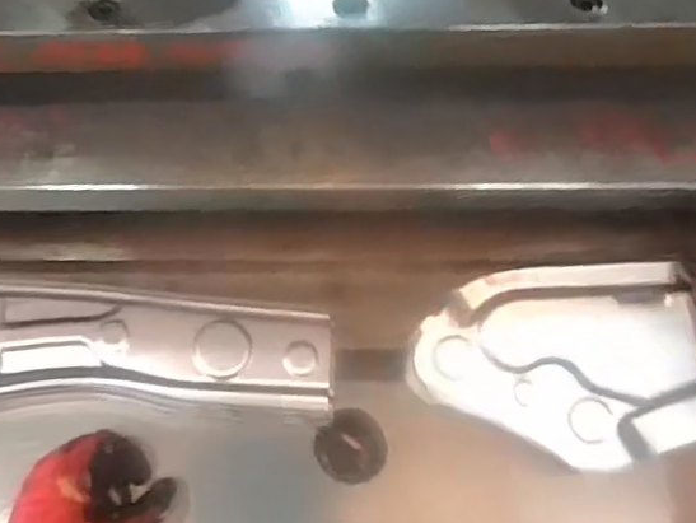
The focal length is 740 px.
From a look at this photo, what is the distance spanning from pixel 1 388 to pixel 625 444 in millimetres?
447

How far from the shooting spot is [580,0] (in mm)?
483

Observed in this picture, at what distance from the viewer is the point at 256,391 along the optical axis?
1.838 feet

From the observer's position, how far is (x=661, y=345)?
0.551 metres

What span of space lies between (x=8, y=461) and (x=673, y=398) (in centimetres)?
47.5

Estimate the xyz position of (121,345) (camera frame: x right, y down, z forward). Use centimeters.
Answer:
(-17.4, 6.3, 56.2)

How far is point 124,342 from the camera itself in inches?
22.17

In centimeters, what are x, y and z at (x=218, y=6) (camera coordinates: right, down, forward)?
(-8.5, -16.5, 45.9)

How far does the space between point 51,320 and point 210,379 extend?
134 mm

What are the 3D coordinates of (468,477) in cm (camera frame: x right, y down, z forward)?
(8.1, 15.1, 58.5)

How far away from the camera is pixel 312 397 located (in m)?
0.566

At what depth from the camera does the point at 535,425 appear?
558 mm

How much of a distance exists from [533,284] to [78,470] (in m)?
0.333

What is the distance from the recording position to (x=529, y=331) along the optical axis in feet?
1.800

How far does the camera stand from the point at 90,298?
57.4 centimetres

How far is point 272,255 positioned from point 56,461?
216mm

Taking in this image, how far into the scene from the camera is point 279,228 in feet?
1.923

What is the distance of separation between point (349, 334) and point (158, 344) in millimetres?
149
